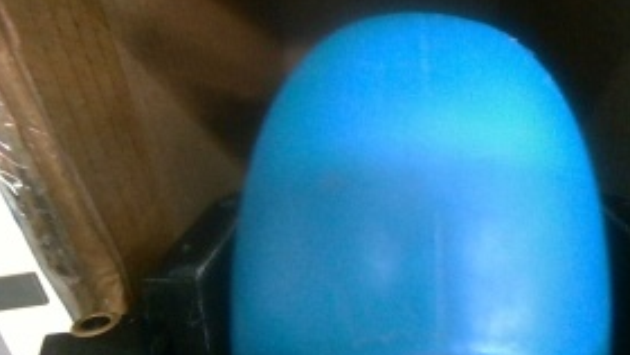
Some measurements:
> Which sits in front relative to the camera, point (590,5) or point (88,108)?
point (88,108)
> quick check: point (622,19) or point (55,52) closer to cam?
point (55,52)
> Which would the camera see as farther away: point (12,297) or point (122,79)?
point (12,297)
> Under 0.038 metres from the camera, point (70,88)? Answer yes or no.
no
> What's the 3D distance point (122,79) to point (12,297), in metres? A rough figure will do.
0.28 metres
